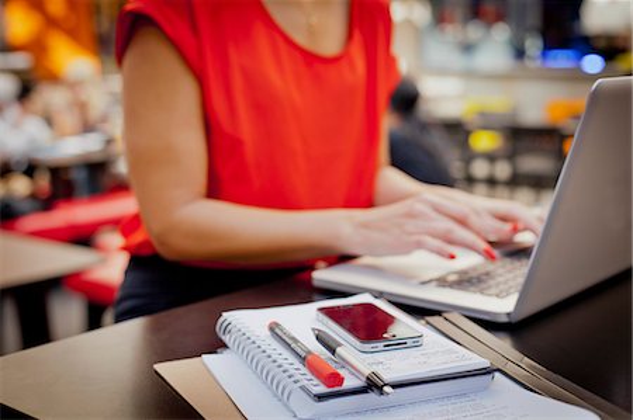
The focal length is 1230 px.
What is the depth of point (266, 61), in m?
1.54
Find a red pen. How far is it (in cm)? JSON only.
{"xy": [307, 357], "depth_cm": 102.3}
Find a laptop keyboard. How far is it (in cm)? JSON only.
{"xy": [490, 276], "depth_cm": 140.0}
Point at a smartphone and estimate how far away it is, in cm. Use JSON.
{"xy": [369, 327], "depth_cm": 107.0}
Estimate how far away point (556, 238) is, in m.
1.25
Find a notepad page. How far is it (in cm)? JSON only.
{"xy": [381, 361], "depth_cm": 102.0}
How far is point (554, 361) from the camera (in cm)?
115.4
